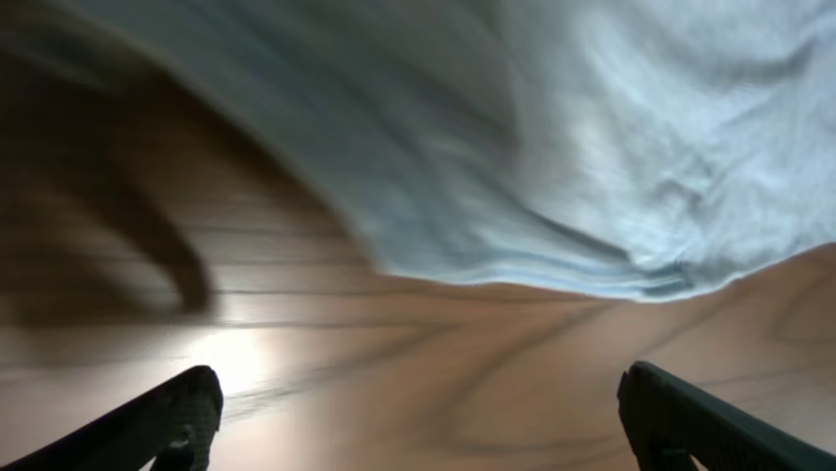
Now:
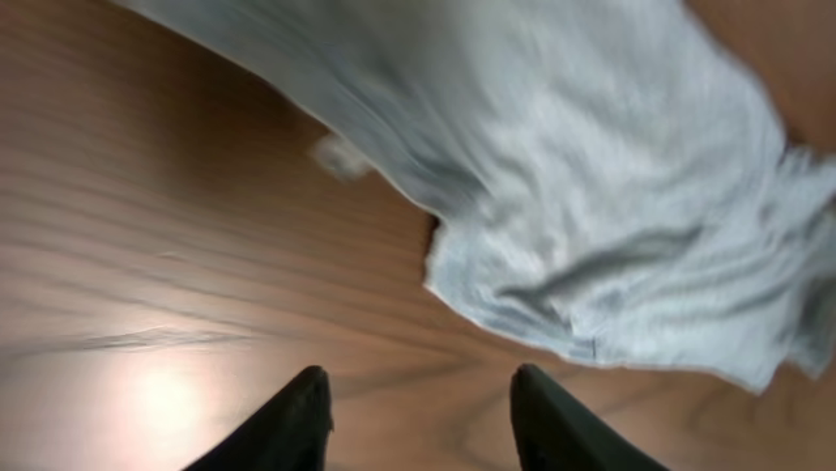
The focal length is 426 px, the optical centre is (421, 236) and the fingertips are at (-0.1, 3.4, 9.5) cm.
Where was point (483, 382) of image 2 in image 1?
[461, 350]
